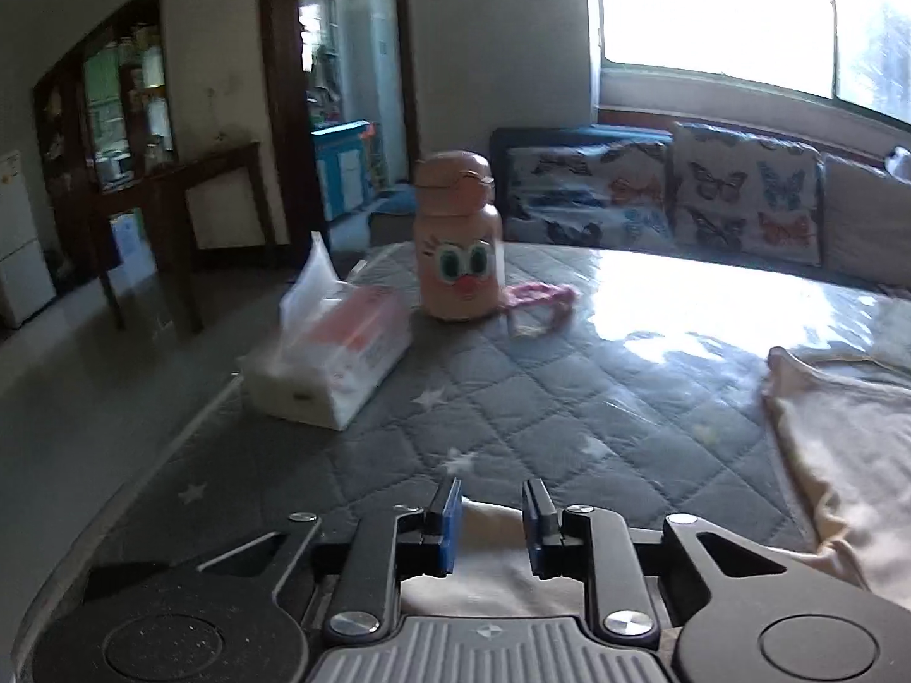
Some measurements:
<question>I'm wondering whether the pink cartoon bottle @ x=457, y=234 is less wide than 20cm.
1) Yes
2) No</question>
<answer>1</answer>
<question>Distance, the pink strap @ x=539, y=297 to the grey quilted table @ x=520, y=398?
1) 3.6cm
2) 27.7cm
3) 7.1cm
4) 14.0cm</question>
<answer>4</answer>
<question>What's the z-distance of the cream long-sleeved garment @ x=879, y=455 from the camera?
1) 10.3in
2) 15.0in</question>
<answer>1</answer>
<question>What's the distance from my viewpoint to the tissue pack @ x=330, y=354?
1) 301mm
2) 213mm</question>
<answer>1</answer>
